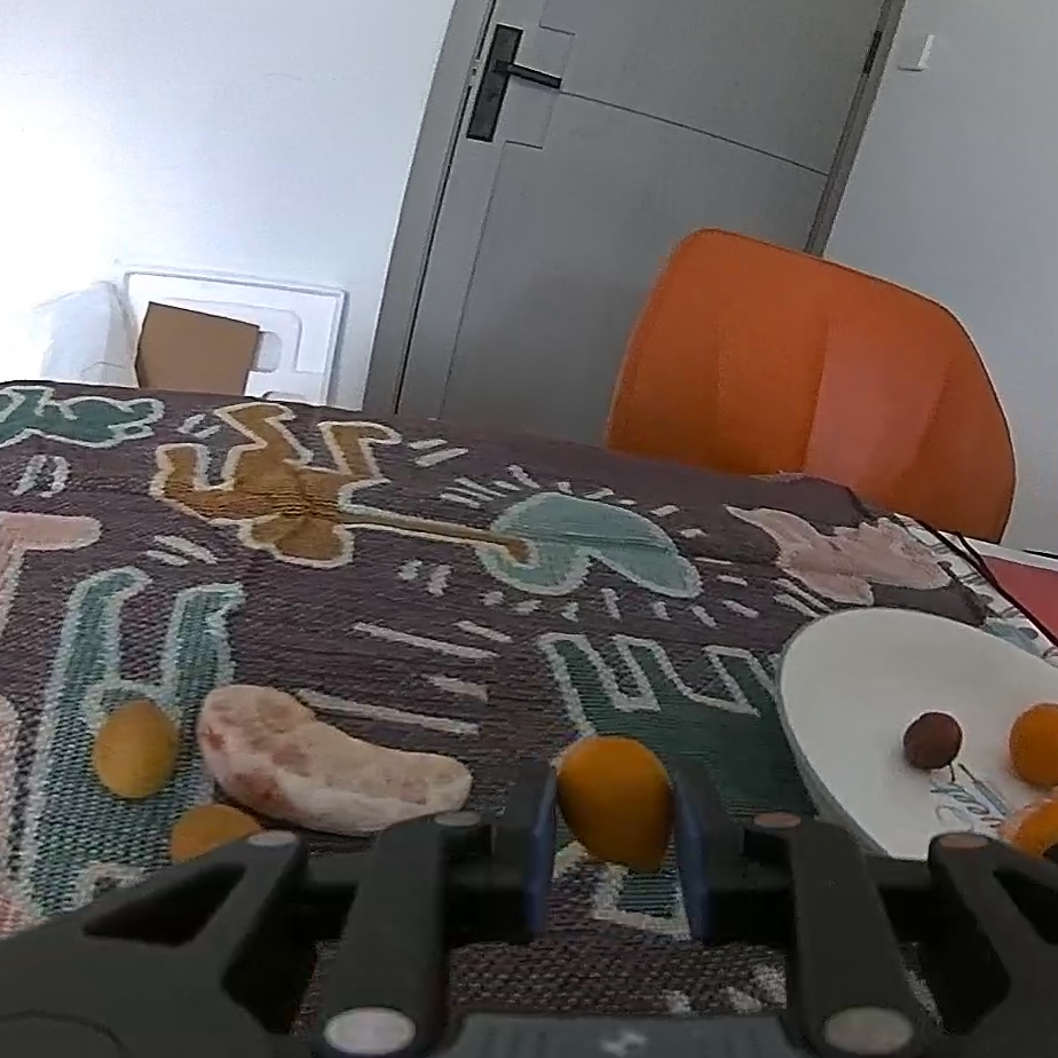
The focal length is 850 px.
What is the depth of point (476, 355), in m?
1.695
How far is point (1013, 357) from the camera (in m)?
1.209
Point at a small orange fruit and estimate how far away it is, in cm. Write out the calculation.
Location: (615, 795)
Opposite edges: (614, 737), (614, 862)
Apparent size = 862 - 737 = 125 px
Physical size ≈ 2.1 cm
Distance from the camera = focal length · physical size / apparent size = 850 · 2.1 / 125 = 14.3 cm
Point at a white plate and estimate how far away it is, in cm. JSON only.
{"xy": [869, 671], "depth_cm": 35.7}
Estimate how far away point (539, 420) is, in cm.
180.5
